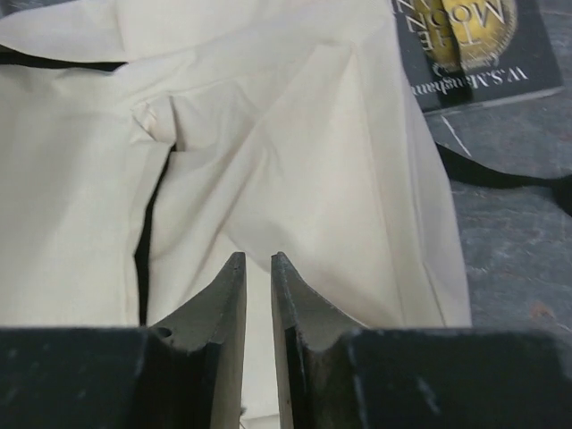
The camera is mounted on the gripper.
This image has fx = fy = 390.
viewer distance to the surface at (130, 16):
11.2 inches
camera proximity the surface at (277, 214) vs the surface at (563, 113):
The surface at (277, 214)
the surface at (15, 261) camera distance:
10.8 inches
